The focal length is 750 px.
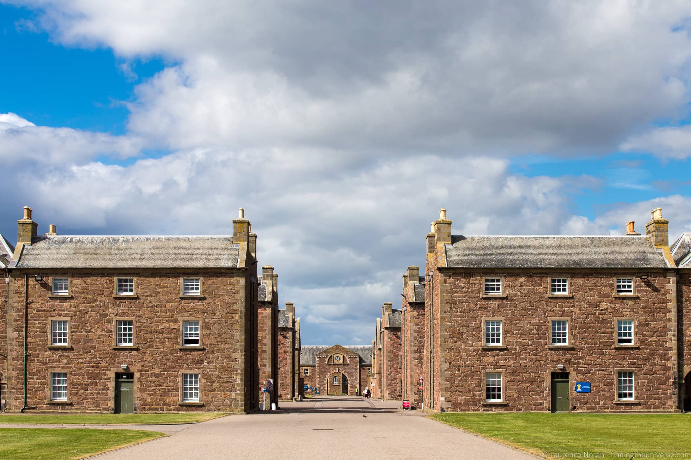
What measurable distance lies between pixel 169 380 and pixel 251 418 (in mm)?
7383

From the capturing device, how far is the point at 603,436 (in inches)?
999

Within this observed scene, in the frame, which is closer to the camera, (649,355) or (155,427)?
(155,427)

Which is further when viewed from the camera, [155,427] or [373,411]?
[373,411]

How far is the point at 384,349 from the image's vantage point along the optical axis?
73.9 m

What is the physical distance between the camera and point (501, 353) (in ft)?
140

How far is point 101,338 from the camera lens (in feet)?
141

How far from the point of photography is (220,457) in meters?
19.1

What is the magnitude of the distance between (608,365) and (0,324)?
115 ft

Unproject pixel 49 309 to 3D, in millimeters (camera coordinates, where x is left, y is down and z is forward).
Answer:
(16941, 4544, 43062)

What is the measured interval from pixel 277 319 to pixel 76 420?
27790 mm

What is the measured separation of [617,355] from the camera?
42.9 metres

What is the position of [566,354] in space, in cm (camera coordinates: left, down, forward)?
(-1256, 709, 4281)

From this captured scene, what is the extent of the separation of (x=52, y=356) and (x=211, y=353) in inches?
359

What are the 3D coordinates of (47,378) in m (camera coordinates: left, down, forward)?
(16.90, 8.42, 42.66)

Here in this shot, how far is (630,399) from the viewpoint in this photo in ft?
140

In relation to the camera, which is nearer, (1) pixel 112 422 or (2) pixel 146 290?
(1) pixel 112 422

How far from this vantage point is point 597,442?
75.7ft

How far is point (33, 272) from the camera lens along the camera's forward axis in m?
43.3

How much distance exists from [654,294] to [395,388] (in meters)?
35.6

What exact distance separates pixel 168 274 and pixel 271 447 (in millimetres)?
23204
